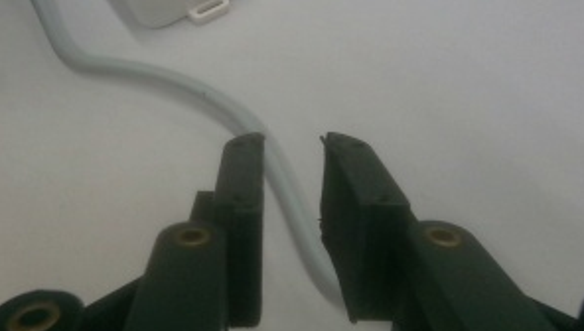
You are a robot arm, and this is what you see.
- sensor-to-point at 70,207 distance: 6.9 inches
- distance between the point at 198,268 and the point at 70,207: 5.4 inches
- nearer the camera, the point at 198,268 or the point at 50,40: the point at 198,268
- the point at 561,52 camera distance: 8.6 inches
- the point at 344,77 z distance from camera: 8.2 inches
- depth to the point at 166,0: 8.1 inches
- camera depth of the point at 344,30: 8.7 inches
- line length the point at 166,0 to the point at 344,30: 3.6 inches
